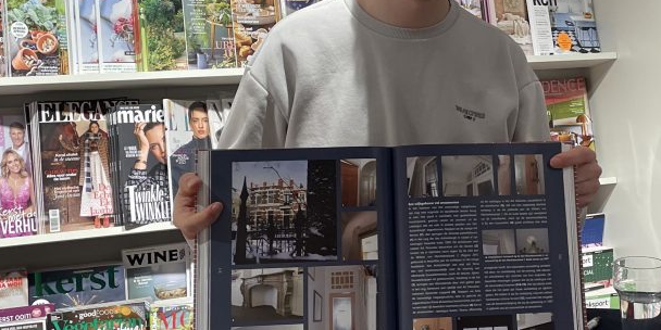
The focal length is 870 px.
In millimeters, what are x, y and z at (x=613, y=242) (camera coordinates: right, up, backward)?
(974, -270, -2919)

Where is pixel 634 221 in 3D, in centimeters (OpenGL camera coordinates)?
(101, -19, -280)

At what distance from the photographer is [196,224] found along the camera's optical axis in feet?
3.68

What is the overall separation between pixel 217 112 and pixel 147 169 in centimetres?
25

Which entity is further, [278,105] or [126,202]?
[126,202]

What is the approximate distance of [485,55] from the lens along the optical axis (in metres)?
1.51

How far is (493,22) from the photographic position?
8.69 feet

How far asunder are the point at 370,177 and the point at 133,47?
1.50 meters

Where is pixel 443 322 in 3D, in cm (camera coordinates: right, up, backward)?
(14, -19, -108)

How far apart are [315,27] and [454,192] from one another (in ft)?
1.68

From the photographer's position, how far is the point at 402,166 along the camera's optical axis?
1096mm

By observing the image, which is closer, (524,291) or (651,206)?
(524,291)

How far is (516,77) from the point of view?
158cm

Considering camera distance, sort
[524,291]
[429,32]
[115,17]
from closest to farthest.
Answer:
1. [524,291]
2. [429,32]
3. [115,17]

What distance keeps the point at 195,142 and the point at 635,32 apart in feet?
4.62

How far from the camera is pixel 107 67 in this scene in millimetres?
2422

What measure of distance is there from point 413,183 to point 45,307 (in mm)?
1610

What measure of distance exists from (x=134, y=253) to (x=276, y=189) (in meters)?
1.53

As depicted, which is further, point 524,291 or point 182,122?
point 182,122

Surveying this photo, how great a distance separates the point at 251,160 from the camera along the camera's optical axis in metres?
1.13

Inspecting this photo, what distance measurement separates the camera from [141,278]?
2566 millimetres

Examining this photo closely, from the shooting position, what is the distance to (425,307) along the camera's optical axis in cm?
108

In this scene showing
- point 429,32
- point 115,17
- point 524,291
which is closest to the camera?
point 524,291
